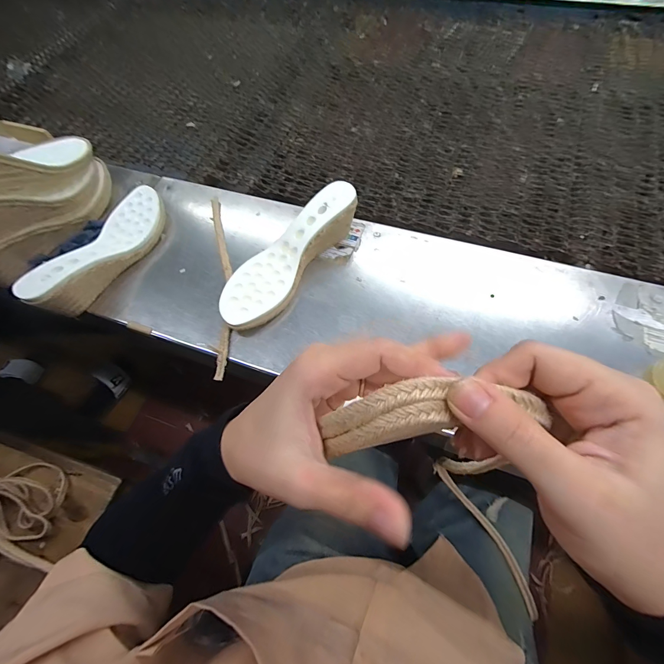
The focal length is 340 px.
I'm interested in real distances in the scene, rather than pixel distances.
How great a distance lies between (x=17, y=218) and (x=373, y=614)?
641 mm

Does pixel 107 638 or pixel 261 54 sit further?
pixel 261 54

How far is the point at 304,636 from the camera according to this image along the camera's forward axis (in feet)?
0.808

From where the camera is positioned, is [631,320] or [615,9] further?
[615,9]

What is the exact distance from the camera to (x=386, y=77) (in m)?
0.711

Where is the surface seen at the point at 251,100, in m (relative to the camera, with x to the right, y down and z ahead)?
(-0.164, -0.475, 0.692)

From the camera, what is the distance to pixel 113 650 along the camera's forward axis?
0.201 metres

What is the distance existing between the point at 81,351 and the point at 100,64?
0.901 m

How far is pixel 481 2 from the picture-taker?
81.1cm

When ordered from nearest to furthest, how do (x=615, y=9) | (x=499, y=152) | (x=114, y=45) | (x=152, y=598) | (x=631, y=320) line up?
(x=152, y=598) < (x=631, y=320) < (x=499, y=152) < (x=615, y=9) < (x=114, y=45)

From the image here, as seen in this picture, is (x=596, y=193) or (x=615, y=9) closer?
(x=596, y=193)

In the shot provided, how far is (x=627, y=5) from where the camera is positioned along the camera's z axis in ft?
2.492

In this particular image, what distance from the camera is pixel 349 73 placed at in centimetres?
72.4

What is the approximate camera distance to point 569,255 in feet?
1.537

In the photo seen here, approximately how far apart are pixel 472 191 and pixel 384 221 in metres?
0.159

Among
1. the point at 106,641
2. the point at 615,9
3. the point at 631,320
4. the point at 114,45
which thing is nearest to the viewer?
the point at 106,641

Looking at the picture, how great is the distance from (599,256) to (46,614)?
2.175ft

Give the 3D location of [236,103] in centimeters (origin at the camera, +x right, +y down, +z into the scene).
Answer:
(-19.7, -47.2, 69.5)

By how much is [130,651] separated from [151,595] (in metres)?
0.041

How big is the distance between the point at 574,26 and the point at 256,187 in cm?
79.0

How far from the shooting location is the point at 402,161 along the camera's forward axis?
59.5 centimetres

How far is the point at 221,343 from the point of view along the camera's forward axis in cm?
41.1

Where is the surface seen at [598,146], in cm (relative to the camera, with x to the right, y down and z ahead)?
(44.4, -31.0, 56.2)
